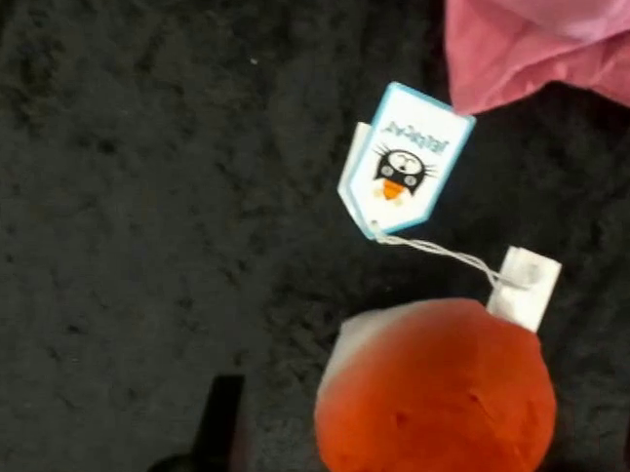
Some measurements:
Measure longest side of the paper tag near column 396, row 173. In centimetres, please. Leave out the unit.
5.4
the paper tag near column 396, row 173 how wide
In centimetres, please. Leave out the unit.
3.6
